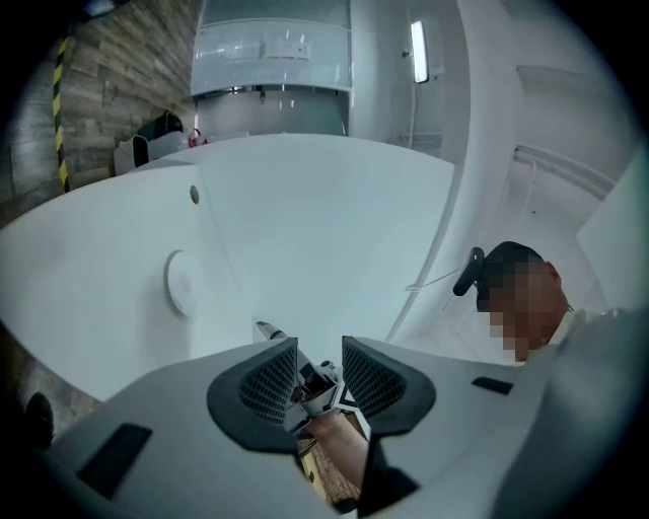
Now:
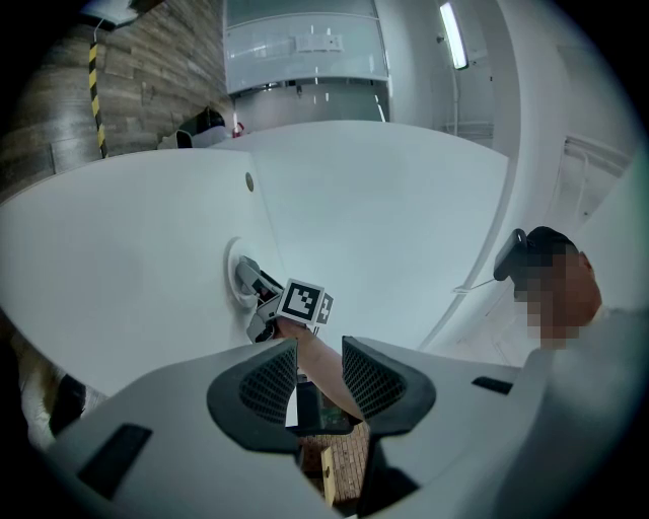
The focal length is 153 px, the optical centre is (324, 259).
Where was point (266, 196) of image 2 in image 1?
[213, 206]
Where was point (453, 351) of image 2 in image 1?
[416, 345]
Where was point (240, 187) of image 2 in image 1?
[184, 200]
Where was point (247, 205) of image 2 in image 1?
[192, 217]
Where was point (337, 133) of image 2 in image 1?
[281, 145]
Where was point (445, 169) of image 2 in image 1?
[389, 179]
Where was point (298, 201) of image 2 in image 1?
[244, 211]
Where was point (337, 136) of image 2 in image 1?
[281, 148]
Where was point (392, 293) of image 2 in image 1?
[346, 296]
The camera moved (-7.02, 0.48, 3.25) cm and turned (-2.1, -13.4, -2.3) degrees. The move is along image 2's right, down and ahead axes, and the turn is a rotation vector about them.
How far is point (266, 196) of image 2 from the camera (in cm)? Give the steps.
Match in image 1: (213, 206)
Lens distortion: too large to triangulate
Depth by eye ≈ 53.8 cm
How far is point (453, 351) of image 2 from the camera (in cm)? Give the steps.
Match in image 1: (416, 345)
Lens distortion: too large to triangulate
Depth by eye ≈ 175.1 cm
